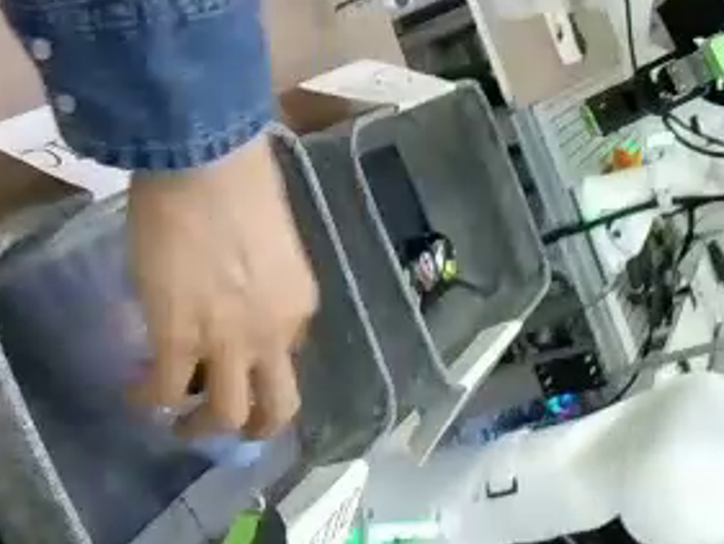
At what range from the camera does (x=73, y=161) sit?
466 mm

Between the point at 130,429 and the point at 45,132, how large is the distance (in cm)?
17.9

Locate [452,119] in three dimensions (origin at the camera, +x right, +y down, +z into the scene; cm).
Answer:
(8.7, -15.0, 90.9)

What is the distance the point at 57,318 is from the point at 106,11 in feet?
0.81

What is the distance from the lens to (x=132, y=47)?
33.1cm

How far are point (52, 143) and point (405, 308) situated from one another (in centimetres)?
29.3

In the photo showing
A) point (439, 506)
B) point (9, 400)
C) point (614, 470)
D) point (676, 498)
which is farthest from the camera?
point (439, 506)

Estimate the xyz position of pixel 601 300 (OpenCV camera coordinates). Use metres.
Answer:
(0.528, 0.061, 2.019)

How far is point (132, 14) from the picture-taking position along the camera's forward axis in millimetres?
322

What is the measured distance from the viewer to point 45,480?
0.38 meters

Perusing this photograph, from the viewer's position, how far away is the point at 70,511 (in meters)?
0.39

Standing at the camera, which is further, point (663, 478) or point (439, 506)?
point (439, 506)

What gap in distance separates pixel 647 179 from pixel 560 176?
222 millimetres

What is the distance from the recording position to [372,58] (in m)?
0.94

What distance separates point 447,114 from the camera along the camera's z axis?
0.91 meters

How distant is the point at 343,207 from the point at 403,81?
0.19m

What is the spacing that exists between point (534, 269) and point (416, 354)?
0.27 meters

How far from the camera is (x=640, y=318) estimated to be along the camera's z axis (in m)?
2.14

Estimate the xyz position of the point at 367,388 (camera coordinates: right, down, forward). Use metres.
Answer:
(0.003, 0.079, 0.637)

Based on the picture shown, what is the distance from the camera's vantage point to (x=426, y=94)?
790 mm

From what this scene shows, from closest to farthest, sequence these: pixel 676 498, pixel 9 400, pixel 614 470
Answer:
1. pixel 9 400
2. pixel 676 498
3. pixel 614 470

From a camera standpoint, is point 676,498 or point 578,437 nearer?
point 676,498
